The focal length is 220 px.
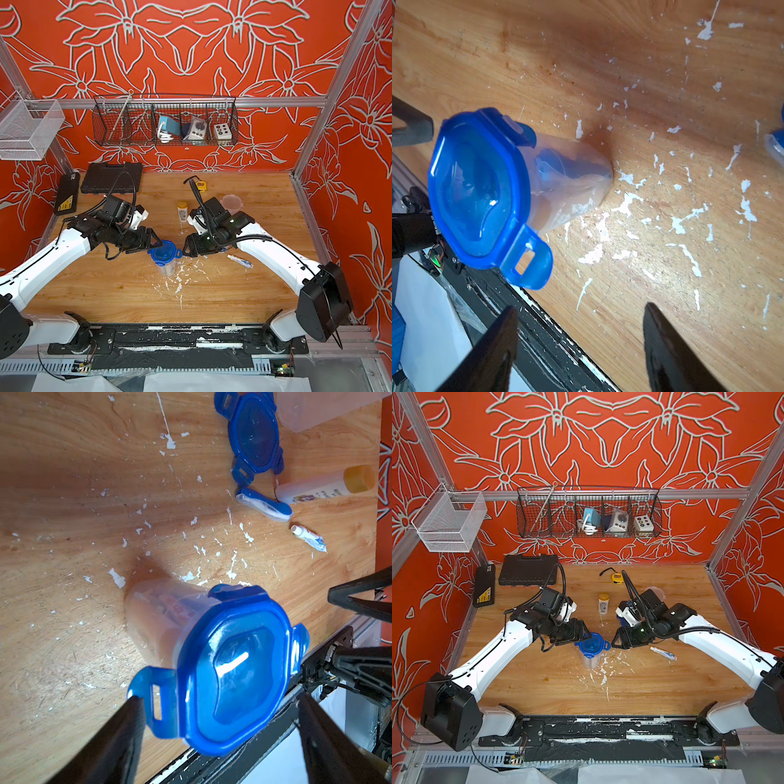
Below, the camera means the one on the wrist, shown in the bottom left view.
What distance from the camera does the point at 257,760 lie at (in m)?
0.382

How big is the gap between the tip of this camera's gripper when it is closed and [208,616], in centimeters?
3.8

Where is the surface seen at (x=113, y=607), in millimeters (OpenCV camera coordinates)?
(-78, 17, 225)

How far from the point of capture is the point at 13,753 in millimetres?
205

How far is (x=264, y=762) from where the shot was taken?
0.395 m

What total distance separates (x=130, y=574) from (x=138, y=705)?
0.150m

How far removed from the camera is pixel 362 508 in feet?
1.496

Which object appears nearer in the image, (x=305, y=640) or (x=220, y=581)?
(x=305, y=640)

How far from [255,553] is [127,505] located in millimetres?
179

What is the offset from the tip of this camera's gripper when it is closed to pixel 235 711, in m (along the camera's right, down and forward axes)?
(0.011, 0.017, 0.028)

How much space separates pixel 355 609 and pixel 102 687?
25.3 centimetres

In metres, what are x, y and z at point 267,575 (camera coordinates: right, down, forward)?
(0.112, -0.019, 0.328)

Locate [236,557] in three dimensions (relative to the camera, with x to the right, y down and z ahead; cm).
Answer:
(5.6, -3.9, 29.2)

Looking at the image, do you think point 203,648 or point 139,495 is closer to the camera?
point 203,648

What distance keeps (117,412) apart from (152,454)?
0.131 feet

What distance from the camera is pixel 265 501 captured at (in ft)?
0.935

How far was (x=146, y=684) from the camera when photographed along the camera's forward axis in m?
0.108

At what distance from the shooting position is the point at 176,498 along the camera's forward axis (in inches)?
9.42

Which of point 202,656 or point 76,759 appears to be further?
point 202,656

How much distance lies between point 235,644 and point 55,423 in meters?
0.208

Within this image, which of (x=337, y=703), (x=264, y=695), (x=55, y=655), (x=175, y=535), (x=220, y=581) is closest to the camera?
(x=264, y=695)

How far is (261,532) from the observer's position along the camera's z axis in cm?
30.9

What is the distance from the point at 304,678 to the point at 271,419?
42.5cm

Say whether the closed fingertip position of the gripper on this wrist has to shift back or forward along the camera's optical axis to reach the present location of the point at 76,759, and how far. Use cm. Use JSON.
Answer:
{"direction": "back", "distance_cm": 2.7}

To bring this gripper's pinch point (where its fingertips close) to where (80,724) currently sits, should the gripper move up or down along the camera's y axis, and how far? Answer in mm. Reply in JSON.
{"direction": "down", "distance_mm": 74}

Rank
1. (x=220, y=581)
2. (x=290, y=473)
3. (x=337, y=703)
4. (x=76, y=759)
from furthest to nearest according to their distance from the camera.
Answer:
1. (x=337, y=703)
2. (x=290, y=473)
3. (x=220, y=581)
4. (x=76, y=759)

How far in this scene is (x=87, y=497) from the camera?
200 mm
